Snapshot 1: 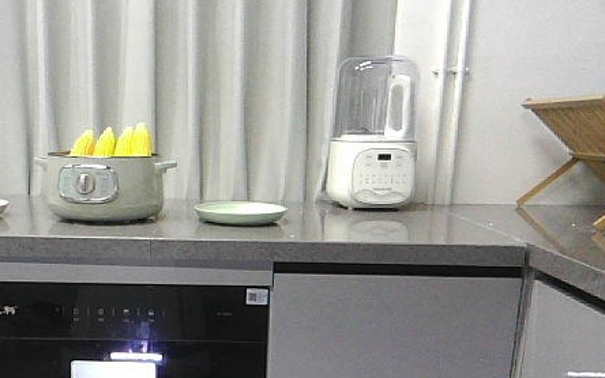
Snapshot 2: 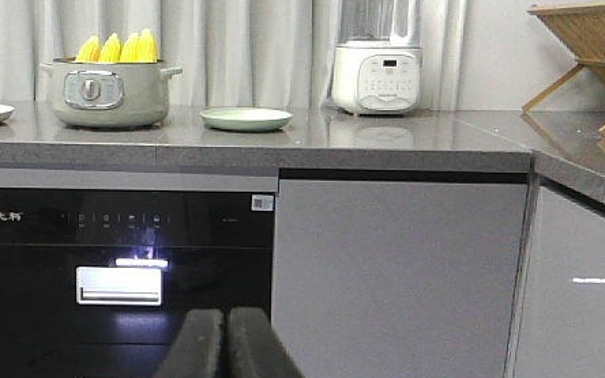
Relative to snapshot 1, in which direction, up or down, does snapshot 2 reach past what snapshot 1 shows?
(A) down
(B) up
(A) down
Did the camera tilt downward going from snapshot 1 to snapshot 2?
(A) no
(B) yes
(B) yes
